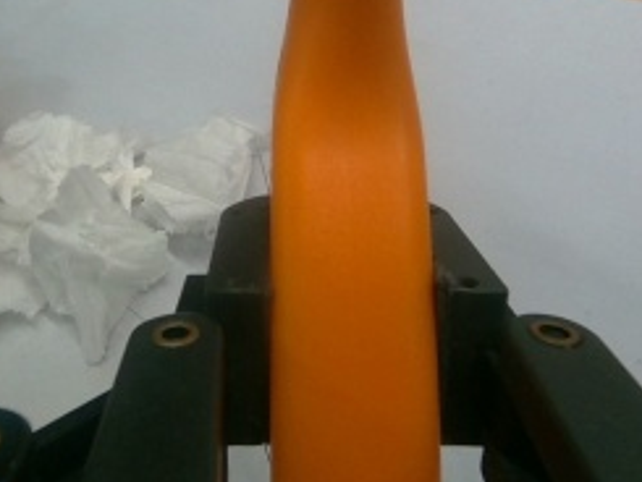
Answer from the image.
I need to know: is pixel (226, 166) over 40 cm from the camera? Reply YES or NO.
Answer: NO
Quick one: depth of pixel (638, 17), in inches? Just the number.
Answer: 12.2
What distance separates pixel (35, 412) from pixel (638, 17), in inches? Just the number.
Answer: 13.7
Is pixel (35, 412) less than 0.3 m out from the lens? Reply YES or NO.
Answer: YES
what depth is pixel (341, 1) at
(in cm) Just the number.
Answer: 8.8
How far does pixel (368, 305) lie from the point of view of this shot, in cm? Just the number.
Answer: 7.8
